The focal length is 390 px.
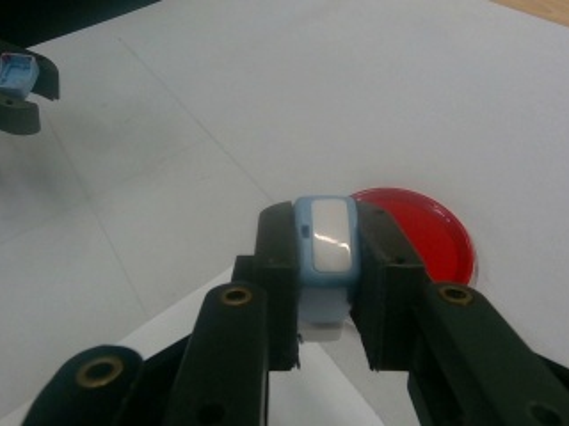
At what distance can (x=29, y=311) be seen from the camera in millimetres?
203

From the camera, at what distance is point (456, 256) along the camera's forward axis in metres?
0.182

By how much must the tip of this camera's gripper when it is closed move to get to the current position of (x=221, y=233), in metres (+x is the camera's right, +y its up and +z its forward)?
(-0.046, -0.003, 0.110)

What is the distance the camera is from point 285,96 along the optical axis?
0.972 ft

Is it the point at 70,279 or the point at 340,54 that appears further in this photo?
the point at 340,54

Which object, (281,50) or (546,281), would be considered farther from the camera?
(281,50)

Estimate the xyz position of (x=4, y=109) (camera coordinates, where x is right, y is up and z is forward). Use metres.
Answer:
(-0.138, 0.051, 0.190)

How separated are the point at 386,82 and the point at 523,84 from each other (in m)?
0.097

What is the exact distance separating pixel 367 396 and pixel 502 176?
15.1cm

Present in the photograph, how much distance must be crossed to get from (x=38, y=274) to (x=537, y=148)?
30.6 centimetres

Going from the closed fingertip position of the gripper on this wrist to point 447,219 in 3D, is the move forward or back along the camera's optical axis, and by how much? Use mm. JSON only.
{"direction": "forward", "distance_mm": 81}

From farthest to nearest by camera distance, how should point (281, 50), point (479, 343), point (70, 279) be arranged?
point (281, 50), point (70, 279), point (479, 343)

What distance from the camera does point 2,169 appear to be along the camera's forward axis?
27.6 cm

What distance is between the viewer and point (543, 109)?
0.846ft

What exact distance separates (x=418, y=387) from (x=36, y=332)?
0.645 feet

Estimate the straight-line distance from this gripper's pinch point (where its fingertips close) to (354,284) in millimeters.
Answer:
26

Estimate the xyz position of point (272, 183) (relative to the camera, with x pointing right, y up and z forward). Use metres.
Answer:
(-0.007, 0.018, 0.242)

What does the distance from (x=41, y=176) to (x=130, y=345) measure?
0.505ft

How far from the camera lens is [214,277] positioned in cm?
20.4

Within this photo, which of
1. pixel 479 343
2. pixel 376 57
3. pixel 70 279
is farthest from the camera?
pixel 376 57

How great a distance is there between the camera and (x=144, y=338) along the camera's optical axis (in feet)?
0.613

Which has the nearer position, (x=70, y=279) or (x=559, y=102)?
(x=70, y=279)

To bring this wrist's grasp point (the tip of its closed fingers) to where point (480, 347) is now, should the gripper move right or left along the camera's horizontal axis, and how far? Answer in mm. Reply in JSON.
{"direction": "right", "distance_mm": 20}

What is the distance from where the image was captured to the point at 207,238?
22.1cm

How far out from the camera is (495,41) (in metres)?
0.314

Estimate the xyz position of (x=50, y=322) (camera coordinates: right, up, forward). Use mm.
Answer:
(-120, -56, 198)

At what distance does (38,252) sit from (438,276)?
222mm
